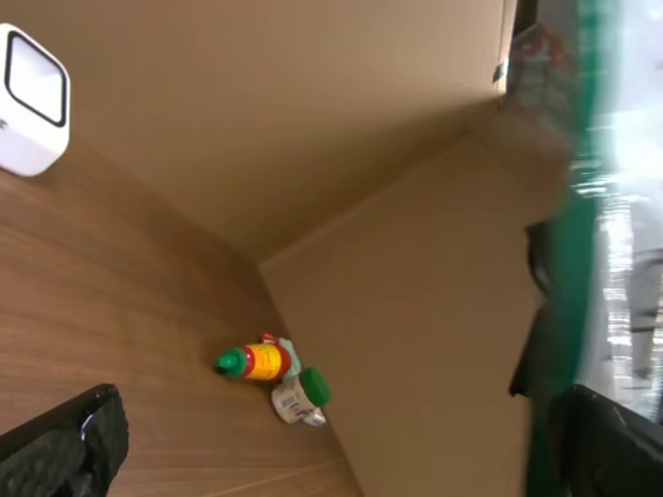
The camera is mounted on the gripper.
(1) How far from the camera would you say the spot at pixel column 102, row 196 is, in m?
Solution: 0.620 m
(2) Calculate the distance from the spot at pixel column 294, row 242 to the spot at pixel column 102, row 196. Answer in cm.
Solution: 58.0 cm
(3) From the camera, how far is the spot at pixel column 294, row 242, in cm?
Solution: 115.4 cm
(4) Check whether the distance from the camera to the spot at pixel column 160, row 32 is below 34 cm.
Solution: no
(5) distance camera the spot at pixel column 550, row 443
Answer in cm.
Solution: 9.5 cm
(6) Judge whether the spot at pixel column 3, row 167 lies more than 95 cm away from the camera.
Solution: no
